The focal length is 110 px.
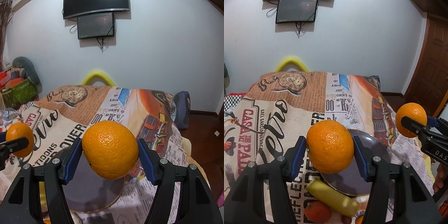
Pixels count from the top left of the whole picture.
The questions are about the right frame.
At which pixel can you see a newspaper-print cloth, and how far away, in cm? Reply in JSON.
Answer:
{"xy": [281, 117], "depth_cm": 28.0}

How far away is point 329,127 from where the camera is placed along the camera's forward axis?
0.357 ft

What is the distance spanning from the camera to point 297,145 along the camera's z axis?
96mm

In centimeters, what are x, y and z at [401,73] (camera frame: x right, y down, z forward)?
(122.8, -71.6, 160.3)

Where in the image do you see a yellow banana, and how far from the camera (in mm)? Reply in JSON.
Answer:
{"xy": [331, 198], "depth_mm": 141}

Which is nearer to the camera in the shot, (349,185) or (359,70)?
(349,185)

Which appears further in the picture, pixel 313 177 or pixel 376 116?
pixel 376 116

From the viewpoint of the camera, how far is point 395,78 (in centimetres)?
166.7

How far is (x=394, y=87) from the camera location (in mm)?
1800

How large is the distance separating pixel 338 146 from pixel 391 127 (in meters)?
0.345

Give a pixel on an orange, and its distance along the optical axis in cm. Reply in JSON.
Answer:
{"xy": [330, 146], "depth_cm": 9.5}

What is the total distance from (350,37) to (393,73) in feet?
3.292

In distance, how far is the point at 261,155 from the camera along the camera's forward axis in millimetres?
181

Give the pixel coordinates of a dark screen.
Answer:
(296, 11)

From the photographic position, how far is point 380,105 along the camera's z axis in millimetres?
447

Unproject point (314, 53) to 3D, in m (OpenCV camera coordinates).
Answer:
(-0.231, -0.659, 1.045)

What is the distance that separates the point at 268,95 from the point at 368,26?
4.405 feet

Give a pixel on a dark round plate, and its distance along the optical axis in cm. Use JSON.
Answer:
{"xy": [352, 181], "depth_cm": 20.0}

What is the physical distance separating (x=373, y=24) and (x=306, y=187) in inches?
61.55

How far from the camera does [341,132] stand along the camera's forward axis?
10.7cm

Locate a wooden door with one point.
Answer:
[441,68]

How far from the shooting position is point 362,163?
0.256ft

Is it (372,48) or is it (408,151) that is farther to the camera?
(372,48)
